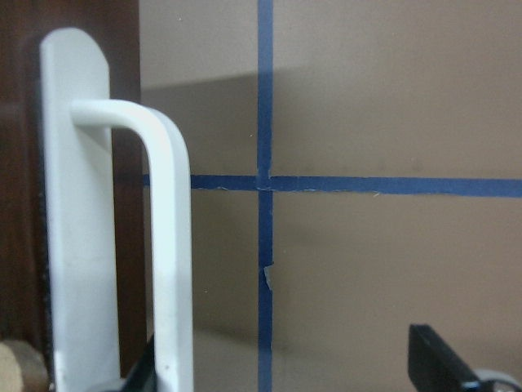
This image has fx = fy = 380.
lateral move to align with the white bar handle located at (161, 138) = left: 4 cm
